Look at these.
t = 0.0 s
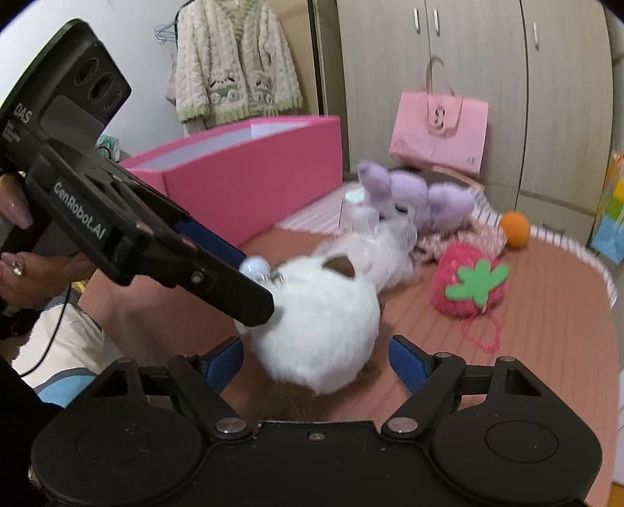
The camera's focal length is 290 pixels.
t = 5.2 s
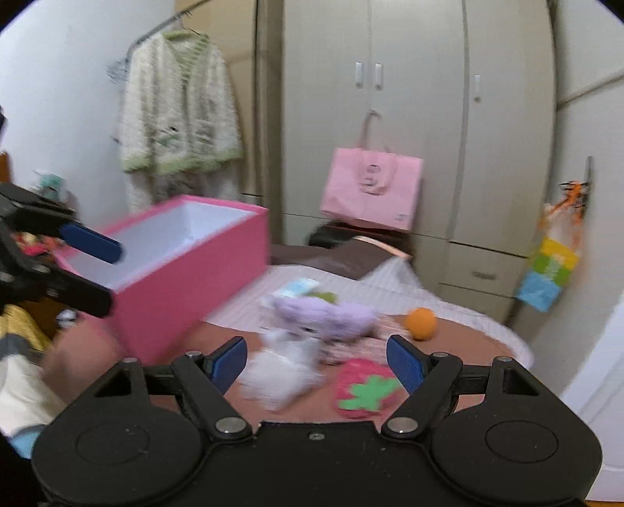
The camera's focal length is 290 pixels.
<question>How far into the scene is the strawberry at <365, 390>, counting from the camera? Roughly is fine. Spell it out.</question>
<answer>two hundred forty-seven millimetres</answer>
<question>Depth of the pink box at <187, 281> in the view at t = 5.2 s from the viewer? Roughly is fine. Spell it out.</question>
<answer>three hundred twenty-eight millimetres</answer>
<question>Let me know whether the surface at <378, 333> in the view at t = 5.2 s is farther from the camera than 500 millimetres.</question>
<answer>no</answer>
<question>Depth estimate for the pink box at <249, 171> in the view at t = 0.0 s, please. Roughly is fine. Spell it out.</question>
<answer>two hundred ninety-one millimetres</answer>
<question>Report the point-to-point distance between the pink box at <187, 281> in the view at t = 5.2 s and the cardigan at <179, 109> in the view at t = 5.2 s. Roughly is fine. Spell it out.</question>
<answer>one thousand one millimetres</answer>
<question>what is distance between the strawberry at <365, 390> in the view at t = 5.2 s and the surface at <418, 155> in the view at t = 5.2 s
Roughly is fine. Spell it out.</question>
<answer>nine hundred twenty-four millimetres</answer>
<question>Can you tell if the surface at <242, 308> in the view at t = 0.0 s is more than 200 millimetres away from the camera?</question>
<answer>no</answer>
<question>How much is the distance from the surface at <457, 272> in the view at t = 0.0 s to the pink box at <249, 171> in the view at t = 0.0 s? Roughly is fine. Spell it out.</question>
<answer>two hundred twenty-six millimetres</answer>
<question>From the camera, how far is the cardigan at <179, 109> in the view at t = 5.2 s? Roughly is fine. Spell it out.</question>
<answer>nine hundred forty-five millimetres</answer>
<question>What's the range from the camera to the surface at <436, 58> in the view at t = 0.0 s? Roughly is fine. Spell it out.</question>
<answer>seven hundred thirty-one millimetres</answer>
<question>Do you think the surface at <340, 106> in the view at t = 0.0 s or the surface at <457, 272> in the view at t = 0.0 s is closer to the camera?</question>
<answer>the surface at <457, 272> in the view at t = 0.0 s</answer>
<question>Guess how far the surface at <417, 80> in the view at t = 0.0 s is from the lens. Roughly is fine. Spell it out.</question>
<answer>eight hundred sixteen millimetres</answer>
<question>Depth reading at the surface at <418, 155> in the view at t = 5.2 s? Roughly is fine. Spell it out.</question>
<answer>nine hundred thirty-one millimetres</answer>
